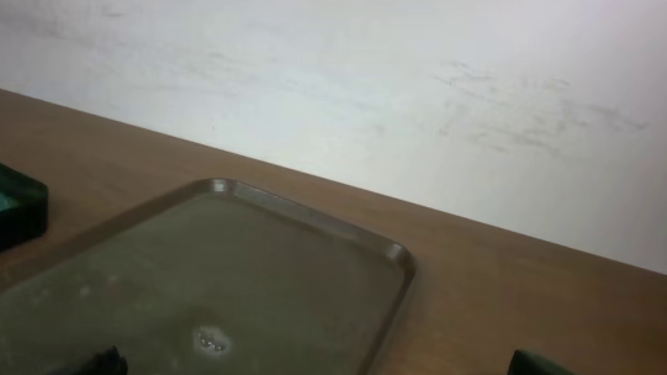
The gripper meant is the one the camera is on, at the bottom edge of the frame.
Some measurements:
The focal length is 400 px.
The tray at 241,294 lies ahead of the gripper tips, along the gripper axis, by 9.2 inches.
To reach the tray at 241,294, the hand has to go left.
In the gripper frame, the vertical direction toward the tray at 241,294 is down.
